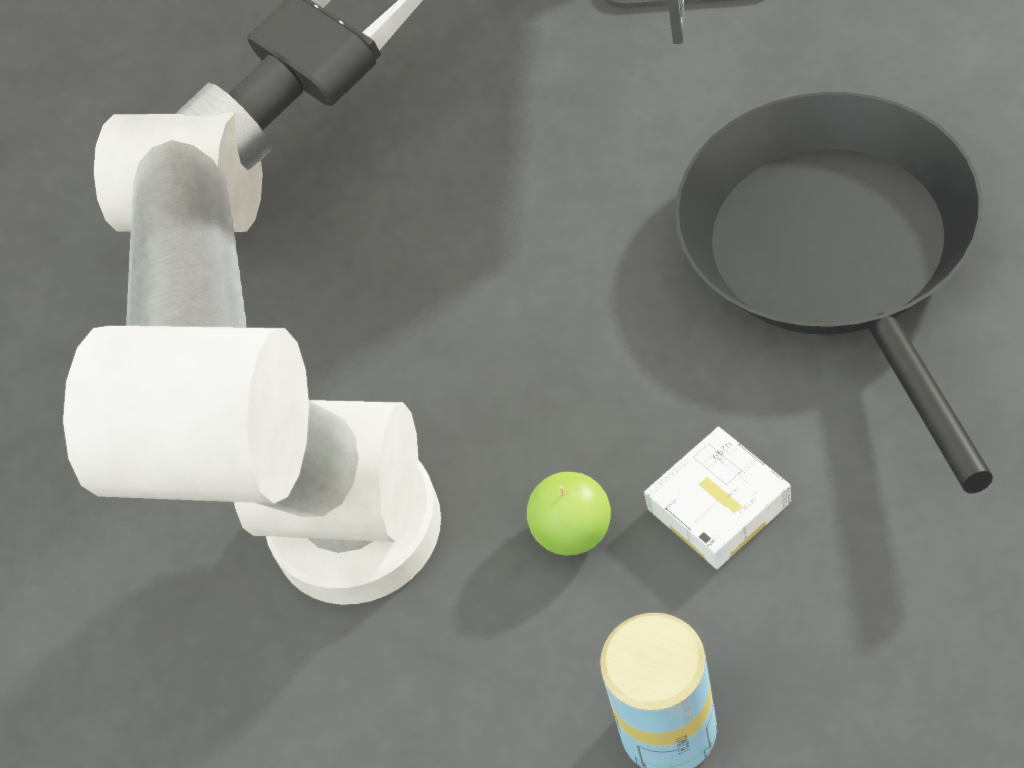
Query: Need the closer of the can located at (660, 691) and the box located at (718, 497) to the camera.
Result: the can
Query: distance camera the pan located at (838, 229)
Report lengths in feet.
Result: 4.4 feet
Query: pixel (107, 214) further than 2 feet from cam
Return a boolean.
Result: true
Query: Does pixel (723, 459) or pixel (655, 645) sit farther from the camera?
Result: pixel (723, 459)
